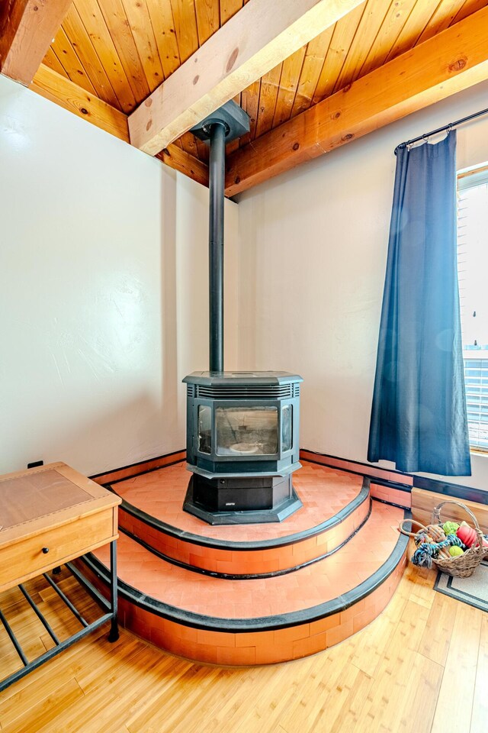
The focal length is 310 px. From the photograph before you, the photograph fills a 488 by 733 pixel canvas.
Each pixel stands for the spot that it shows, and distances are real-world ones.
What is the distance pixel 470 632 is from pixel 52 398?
8.17 feet

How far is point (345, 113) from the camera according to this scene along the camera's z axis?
2121 millimetres

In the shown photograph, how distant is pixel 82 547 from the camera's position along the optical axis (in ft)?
4.20

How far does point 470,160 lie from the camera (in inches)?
76.9

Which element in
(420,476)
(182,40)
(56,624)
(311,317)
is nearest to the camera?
(56,624)

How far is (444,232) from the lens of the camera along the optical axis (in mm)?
1955

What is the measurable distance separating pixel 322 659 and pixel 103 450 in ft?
5.67

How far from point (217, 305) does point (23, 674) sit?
204 cm

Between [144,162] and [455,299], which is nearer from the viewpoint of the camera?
[455,299]

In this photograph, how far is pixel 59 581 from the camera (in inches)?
66.3

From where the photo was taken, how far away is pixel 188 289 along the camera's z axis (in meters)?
2.75

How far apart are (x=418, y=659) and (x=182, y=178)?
3361 mm

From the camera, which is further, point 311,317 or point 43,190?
point 311,317

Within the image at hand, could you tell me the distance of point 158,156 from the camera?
8.47ft

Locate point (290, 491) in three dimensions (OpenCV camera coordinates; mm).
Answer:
(294, 794, 2002)

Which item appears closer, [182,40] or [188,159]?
[182,40]

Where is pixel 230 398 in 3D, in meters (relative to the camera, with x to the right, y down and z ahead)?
(-0.08, 0.18, 1.79)

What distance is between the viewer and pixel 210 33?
174 cm

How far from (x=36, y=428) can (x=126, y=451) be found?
0.64 m

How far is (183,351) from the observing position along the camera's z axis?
2.74 metres

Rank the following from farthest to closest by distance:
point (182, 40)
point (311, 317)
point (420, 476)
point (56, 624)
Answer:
point (311, 317)
point (420, 476)
point (182, 40)
point (56, 624)

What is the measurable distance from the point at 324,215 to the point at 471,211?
1.02 meters

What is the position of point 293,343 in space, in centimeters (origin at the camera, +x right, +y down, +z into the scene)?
(45, -21, 283)
